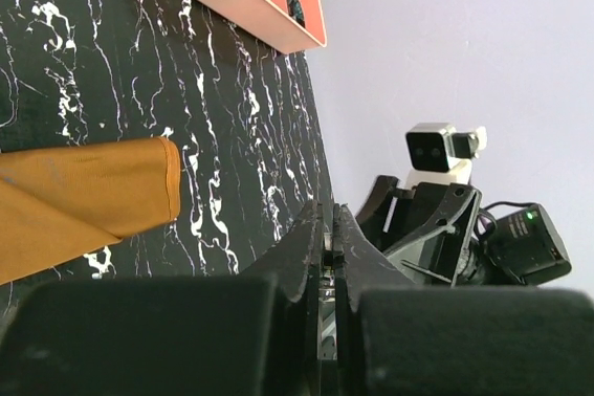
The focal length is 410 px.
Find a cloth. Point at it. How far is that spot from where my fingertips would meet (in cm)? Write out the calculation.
Where the fingertips would meet: pixel (331, 214), depth ≈ 14.9 cm
Cloth: pixel (70, 199), depth ≈ 30.9 cm
Forward = object depth − fingertip depth = 30.9 − 14.9 = 16.0 cm
Right of the fingertips ≈ -20.1 cm
Down from the fingertips ≈ 1.0 cm
Straight-line distance = √(forward² + right² + down²) = √(16.0² + (-20.1)² + 1.0²) = 25.7 cm
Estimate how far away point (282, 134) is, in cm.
70.5
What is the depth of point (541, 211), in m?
0.36
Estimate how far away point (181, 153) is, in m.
0.46
